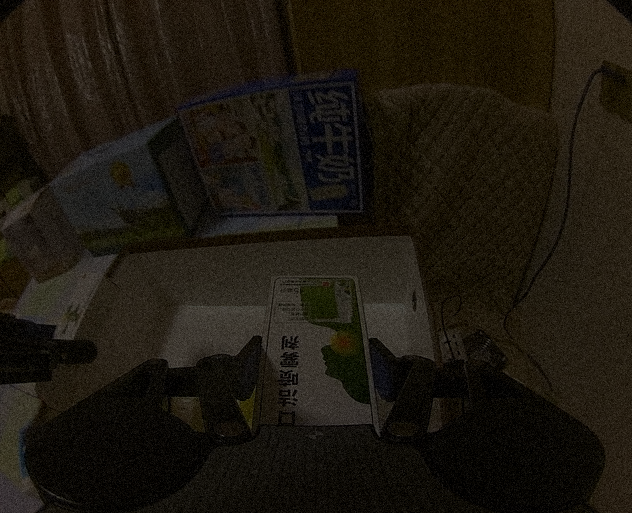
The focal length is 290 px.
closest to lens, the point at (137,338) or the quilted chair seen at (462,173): point at (137,338)
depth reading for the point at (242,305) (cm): 37
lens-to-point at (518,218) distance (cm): 50
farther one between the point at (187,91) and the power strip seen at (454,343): point at (187,91)
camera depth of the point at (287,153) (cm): 41
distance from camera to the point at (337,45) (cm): 37
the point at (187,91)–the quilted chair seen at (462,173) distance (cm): 124
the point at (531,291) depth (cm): 58
